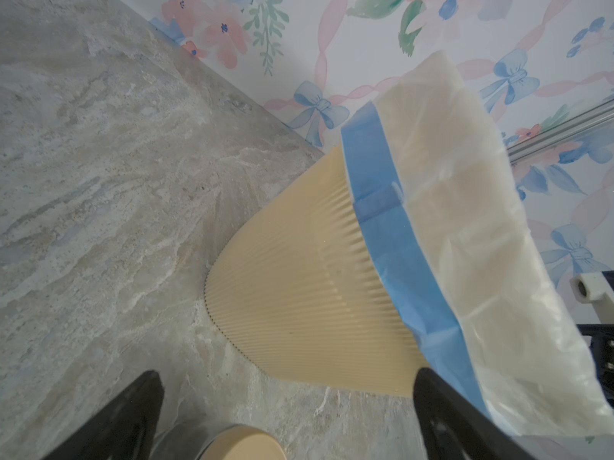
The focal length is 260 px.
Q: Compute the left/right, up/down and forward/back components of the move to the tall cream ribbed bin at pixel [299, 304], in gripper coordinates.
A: Right by 0.4in / down by 2.1in / forward by 4.0in
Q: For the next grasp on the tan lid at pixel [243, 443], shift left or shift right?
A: Left
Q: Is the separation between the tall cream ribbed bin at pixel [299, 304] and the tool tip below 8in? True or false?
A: True
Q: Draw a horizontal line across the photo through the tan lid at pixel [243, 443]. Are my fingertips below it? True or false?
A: False
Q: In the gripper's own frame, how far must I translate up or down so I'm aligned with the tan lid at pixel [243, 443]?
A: Down by 4.8in
